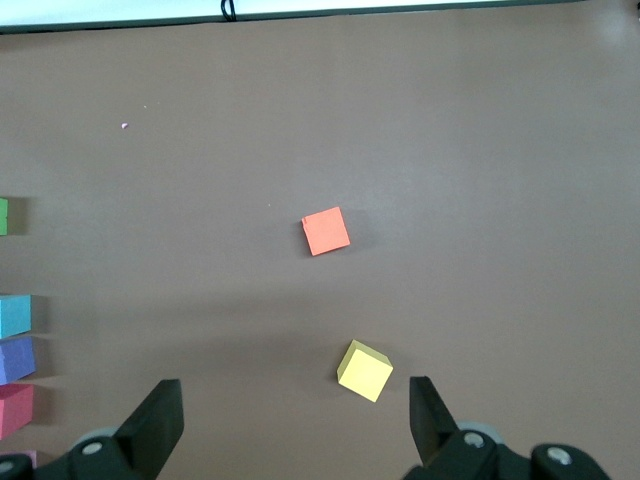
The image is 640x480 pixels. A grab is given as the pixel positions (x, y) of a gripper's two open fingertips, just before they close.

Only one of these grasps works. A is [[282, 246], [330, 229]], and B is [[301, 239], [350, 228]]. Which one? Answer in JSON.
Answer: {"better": "B", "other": "finger_hits_object"}

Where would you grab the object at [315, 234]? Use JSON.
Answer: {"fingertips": [[301, 239], [349, 224]]}

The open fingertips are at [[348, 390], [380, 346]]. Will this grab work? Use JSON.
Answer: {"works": true}

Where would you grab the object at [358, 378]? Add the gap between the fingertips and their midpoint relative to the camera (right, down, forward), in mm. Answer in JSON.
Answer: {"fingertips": [[348, 391], [378, 344]], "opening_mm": 89, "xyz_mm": [65, 200, 609]}

